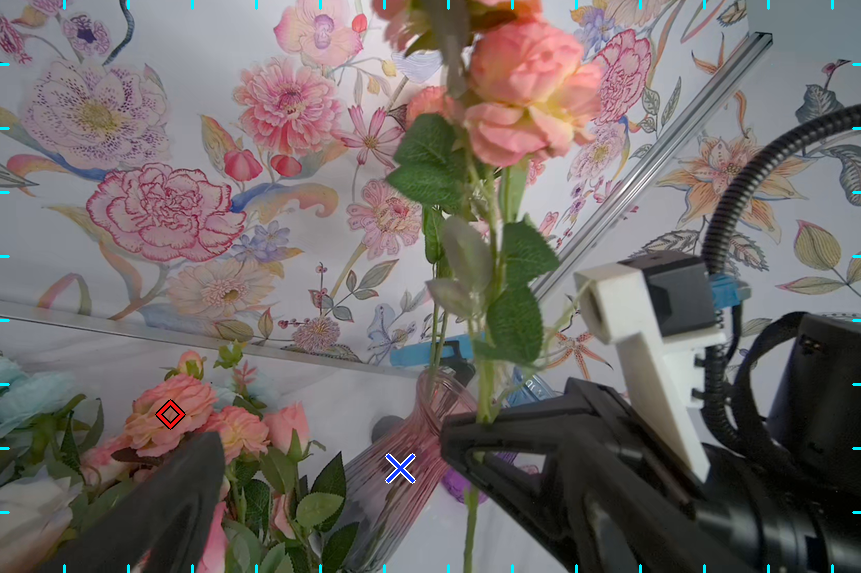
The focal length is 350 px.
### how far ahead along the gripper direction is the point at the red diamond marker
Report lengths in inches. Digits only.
5.3

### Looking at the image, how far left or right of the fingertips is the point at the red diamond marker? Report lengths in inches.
left: 7.0

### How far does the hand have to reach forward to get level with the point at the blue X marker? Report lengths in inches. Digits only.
6.5

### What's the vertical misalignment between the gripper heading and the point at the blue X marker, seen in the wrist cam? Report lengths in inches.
down: 10.2

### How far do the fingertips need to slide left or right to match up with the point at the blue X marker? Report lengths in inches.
right: 0.3

